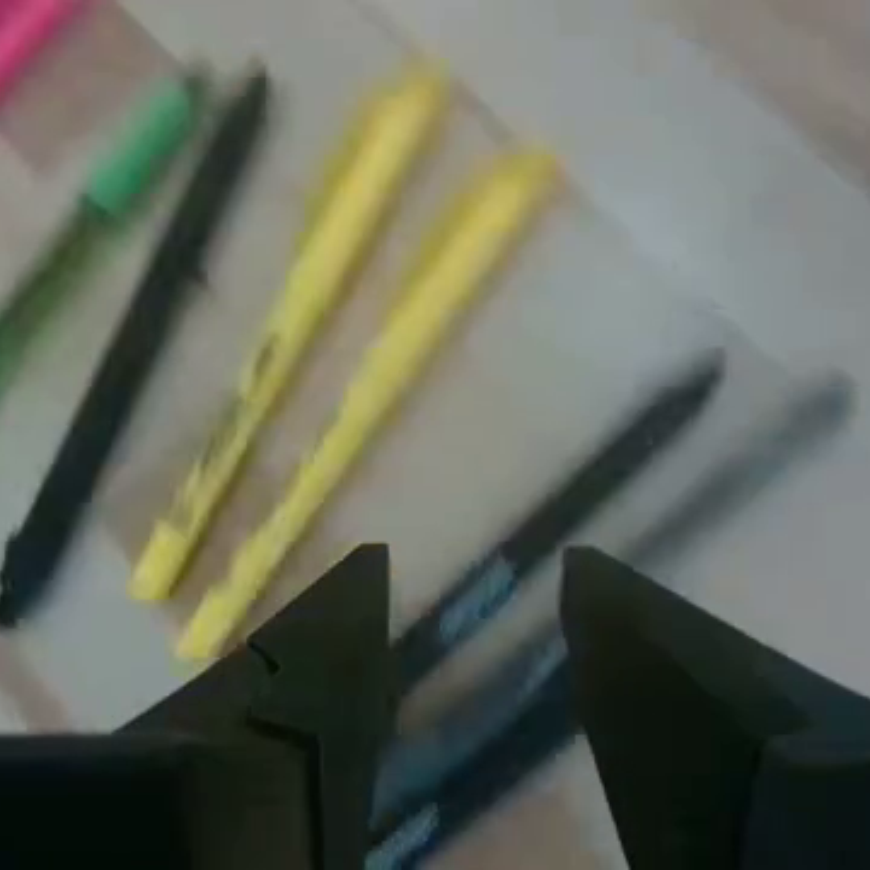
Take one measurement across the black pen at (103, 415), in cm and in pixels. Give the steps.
Physical size ≈ 14.2 cm
Edge pixels: (2, 623), (267, 80)
Size in pixels = √((267 − 2)² + (623 − 80)²) = 604 px
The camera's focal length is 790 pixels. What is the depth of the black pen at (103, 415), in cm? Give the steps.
Depth = focal length × physical size / size in pixels = 790 × 14.2 / 604 = 18.6 cm
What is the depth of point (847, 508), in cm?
16.1
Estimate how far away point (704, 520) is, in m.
0.17
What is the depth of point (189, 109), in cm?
18.9
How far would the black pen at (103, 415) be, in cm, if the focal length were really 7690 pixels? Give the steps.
Depth = focal length × physical size / size in pixels = 7690 × 14.2 / 604 = 180.8 cm
